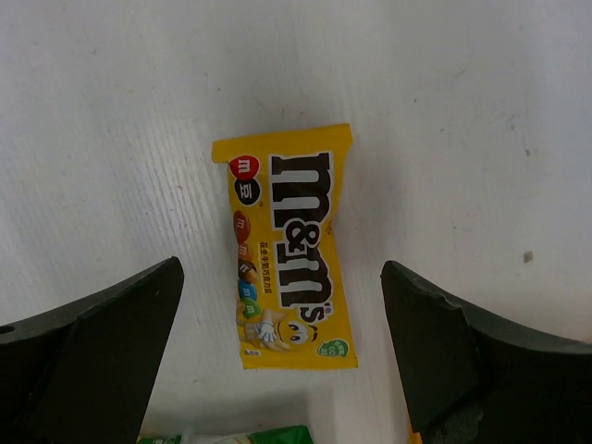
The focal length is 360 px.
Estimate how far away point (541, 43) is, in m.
0.163
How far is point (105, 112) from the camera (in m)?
0.171
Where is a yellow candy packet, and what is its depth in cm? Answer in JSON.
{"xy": [284, 175], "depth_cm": 15.3}
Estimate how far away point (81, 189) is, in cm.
18.0
